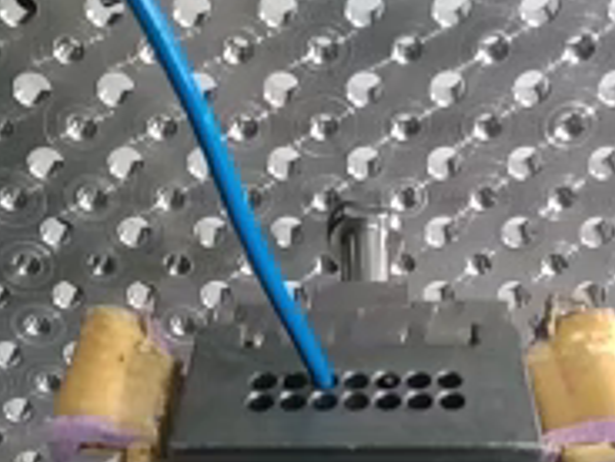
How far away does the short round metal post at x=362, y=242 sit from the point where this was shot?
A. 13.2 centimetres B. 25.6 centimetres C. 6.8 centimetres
B.
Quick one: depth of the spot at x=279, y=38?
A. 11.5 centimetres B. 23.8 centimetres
B.
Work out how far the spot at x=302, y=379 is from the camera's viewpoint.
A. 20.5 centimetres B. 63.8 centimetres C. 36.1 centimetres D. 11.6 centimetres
D.
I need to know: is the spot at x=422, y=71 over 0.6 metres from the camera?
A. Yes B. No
B.
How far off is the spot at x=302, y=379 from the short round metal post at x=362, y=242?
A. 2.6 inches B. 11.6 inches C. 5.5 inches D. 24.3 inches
C.
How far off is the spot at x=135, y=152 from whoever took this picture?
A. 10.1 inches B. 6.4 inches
A.
